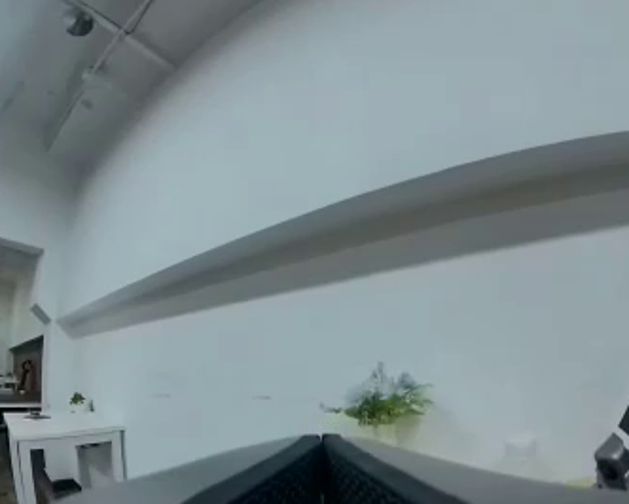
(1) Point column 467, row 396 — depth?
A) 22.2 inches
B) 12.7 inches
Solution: A
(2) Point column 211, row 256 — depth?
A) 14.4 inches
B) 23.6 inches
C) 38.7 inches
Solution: C
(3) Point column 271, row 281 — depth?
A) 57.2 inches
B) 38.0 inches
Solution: B
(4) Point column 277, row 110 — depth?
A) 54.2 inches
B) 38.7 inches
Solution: B
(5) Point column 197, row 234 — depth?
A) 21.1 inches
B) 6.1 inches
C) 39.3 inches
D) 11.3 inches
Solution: C
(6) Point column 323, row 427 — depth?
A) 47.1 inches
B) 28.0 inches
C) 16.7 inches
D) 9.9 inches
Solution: B
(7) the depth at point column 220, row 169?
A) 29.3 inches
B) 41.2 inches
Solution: B
